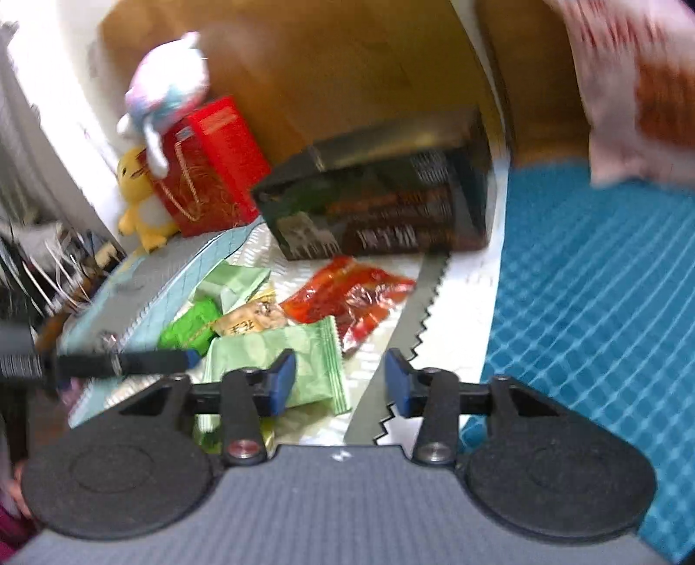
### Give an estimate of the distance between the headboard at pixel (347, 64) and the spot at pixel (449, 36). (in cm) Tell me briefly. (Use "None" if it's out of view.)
Looks like 13.4 cm.

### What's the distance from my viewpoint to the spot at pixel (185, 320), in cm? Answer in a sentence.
The spot at pixel (185, 320) sits about 28.4 cm away.

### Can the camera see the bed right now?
Yes.

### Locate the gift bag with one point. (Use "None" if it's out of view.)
(209, 174)

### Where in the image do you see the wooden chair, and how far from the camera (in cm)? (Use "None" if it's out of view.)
None

